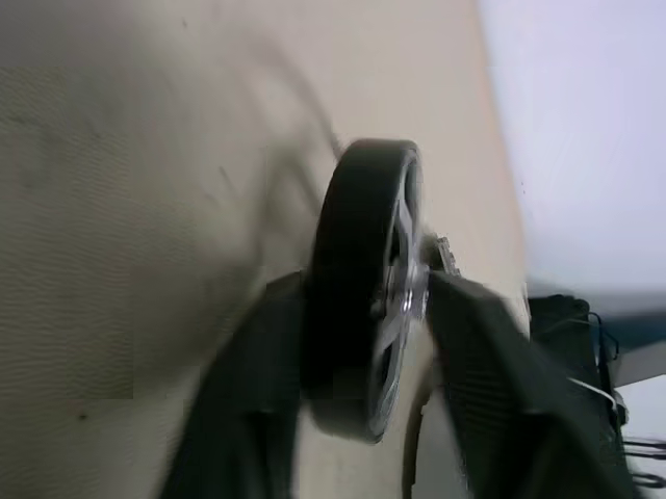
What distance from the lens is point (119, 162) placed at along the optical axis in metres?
0.07

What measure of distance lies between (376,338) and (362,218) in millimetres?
27

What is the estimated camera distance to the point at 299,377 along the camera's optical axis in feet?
0.28

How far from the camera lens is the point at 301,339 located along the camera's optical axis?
8.7 cm

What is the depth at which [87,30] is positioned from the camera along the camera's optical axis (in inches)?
2.75

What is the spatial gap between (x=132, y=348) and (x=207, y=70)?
63 millimetres

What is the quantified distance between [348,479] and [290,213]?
8.3 centimetres

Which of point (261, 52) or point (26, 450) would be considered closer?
point (26, 450)

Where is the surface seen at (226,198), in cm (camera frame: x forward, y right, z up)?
(9.4, -2.4, 1.2)

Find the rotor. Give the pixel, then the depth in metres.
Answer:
(359,282), 0.090 metres

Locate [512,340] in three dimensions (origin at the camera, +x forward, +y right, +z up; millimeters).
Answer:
(70, 31, -15)

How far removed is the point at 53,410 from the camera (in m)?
0.06

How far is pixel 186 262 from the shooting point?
0.272 feet

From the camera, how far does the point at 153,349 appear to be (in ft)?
0.25

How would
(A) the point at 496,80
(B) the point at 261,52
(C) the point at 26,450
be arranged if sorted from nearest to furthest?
(C) the point at 26,450, (B) the point at 261,52, (A) the point at 496,80

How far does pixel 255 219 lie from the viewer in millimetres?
101

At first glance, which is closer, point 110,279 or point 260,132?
point 110,279

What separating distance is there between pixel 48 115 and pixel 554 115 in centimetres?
66.1
